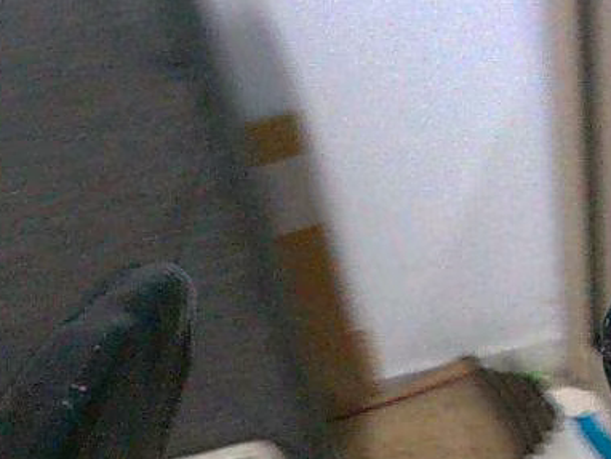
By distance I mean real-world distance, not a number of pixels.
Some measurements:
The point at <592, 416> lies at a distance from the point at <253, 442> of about 0.620 metres.
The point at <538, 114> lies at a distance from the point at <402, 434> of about 0.538 metres.
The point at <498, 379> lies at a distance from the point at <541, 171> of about 0.359 metres.
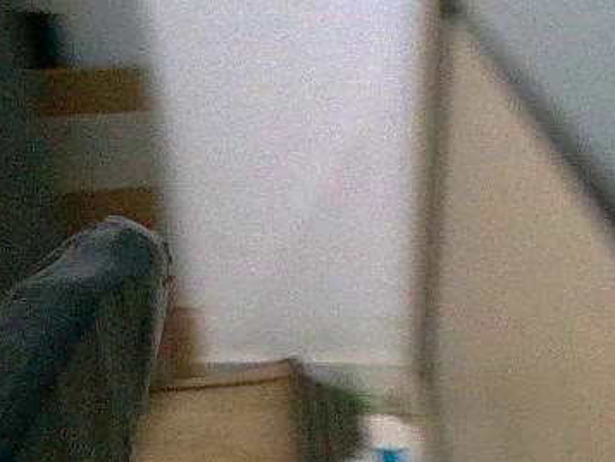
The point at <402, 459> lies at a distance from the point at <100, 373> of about 1.046 metres.
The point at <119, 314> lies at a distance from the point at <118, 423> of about 0.013 metres.
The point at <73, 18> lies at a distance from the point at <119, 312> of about 0.954 metres.
